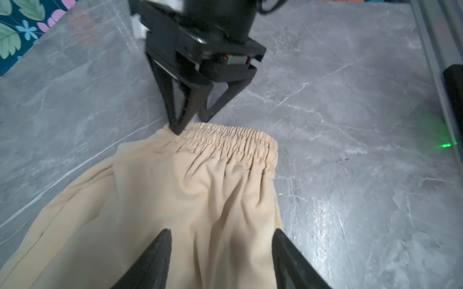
> In image terms, is the cloth near (192, 184) left of the end effector?
yes
> How much more must the gripper move forward for its fingers to be level with the cloth near (192, 184)?
around 6.9 cm
